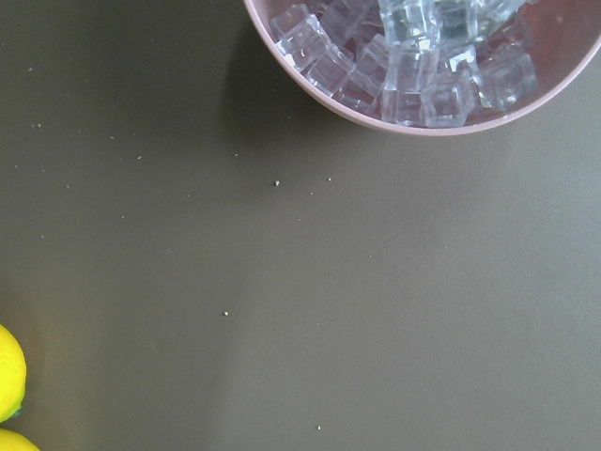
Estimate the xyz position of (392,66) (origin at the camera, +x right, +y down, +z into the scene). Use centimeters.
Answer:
(5.0, -8.6, 23.7)

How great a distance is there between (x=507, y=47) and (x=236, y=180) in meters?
0.19

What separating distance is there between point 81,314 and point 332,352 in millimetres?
183

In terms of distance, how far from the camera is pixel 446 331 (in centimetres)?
31.7

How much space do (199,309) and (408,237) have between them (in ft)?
0.53

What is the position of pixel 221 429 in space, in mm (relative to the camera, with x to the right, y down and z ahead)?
(-59, 150, 315)

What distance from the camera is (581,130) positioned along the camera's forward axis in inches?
12.42

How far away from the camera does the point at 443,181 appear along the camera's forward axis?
0.31 meters

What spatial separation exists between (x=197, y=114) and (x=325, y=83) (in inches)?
4.15

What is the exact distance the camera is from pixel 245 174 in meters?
0.31

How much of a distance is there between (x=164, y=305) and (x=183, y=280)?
0.02m

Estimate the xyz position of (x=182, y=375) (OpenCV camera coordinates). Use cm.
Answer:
(-8.6, 10.9, 31.4)

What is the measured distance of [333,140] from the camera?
0.31 metres

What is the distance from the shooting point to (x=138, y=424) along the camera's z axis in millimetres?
314

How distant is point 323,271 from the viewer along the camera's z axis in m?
0.31

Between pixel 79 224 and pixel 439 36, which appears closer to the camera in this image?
pixel 439 36

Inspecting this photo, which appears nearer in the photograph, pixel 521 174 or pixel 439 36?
pixel 439 36

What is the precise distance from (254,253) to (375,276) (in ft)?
0.29

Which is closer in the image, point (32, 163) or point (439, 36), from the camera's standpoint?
point (439, 36)

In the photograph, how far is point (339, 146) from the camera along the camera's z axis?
0.31 m

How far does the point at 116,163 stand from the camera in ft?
1.01
